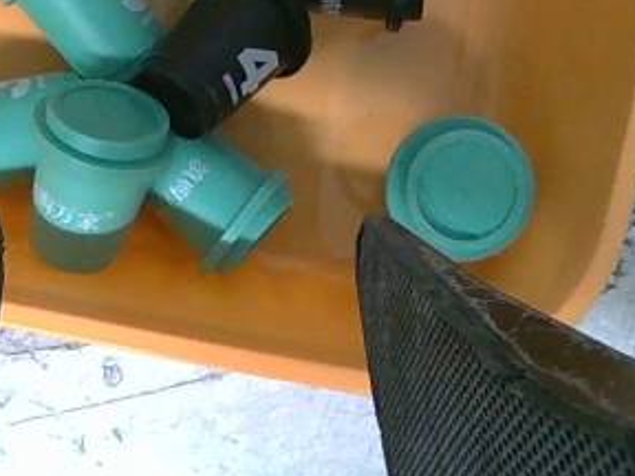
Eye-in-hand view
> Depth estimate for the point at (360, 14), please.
roughly 232 millimeters
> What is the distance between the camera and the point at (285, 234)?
roughly 259 millimeters
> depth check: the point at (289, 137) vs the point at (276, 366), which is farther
the point at (289, 137)
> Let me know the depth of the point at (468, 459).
roughly 96 millimeters
